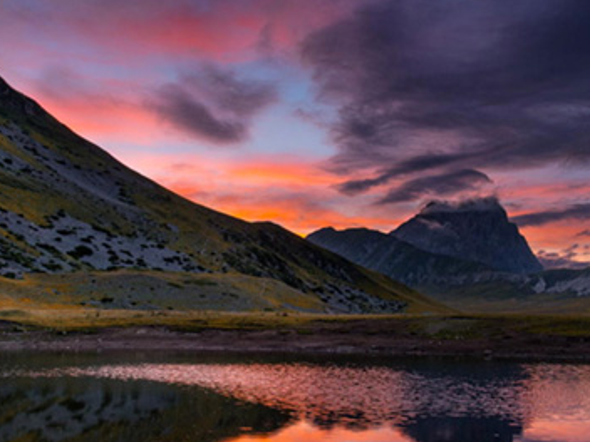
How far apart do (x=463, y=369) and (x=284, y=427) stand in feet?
132

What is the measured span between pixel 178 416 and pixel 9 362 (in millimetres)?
37385

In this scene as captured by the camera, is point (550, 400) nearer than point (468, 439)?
No

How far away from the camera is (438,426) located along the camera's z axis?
3933cm

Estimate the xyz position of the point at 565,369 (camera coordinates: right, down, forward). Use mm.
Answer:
(36491, 20056, 72983)

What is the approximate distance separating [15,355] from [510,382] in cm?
6242

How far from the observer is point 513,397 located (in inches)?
2014

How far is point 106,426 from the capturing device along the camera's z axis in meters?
37.5

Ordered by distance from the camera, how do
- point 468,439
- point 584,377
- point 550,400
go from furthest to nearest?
1. point 584,377
2. point 550,400
3. point 468,439

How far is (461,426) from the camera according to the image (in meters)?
39.5

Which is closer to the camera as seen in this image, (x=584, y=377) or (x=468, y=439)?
(x=468, y=439)

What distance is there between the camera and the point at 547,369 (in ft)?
239

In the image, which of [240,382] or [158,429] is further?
[240,382]

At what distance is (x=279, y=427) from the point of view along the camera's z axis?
127 ft

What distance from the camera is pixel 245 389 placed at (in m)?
54.0

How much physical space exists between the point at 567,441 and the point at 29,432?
112 feet

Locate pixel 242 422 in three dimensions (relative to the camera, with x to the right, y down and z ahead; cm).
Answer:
(-371, 1448, 3997)

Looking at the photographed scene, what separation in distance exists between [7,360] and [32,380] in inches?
729

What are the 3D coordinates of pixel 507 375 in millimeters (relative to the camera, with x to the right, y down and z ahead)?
(25625, 18790, 65813)

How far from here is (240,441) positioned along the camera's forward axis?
34903mm

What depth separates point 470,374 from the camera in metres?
66.8

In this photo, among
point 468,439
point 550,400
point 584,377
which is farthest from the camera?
point 584,377

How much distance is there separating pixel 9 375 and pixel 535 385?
54338mm
